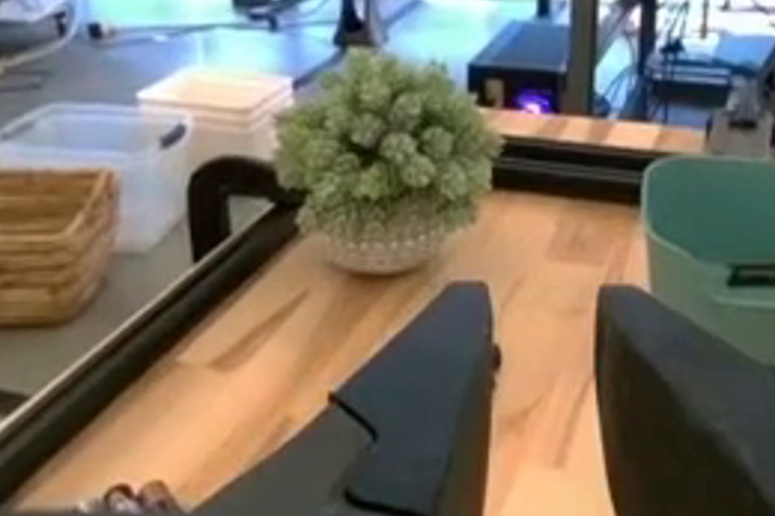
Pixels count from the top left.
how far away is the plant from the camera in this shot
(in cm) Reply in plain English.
Measured from the camera, the plant is 59.5 centimetres away.
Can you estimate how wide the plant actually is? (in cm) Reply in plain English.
Width-wise, the plant comes in at 14.1 centimetres.
